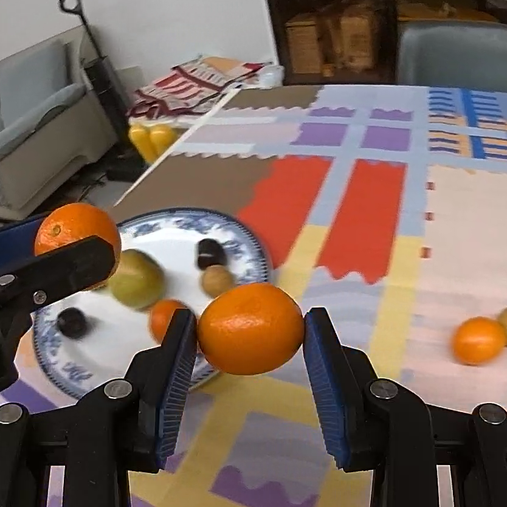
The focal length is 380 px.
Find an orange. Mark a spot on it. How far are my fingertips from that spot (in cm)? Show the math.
Where the fingertips would meet: pixel (253, 321), depth ~ 12.9 cm
Orange: pixel (251, 327), depth ~ 11.1 cm
Ahead = object depth - fingertip depth = 11.1 - 12.9 = -1.8 cm
Right of the fingertips ~ 0.0 cm
Down from the fingertips ~ -0.3 cm
Distance = sqrt(ahead**2 + right**2 + down**2) = sqrt((-1.8)**2 + 0.0**2 + (-0.3)**2) = 1.8 cm
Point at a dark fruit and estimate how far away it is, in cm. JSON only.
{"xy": [211, 253], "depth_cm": 31.1}
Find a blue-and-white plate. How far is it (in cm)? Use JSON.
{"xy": [76, 366], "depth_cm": 25.5}
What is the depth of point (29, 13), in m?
1.870
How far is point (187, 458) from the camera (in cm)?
19.8
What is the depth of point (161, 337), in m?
0.240
